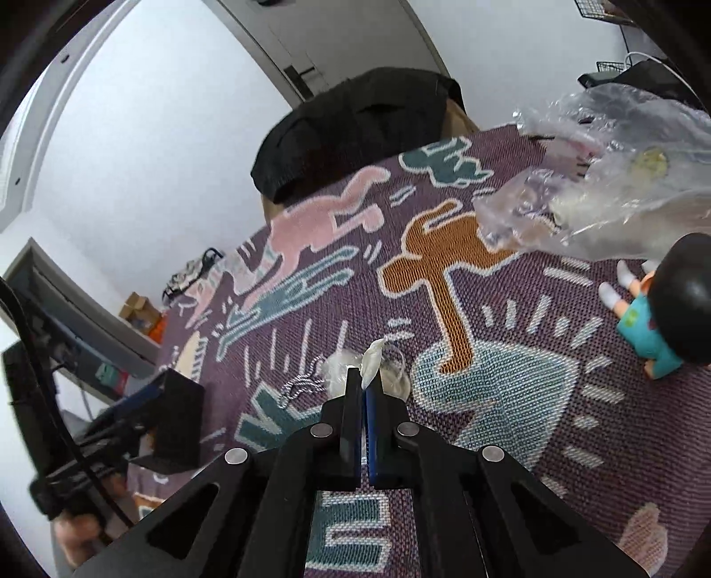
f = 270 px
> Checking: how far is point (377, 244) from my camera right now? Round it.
12 inches
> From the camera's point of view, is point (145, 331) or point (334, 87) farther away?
Point (145, 331)
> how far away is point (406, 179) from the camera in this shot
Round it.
13 inches
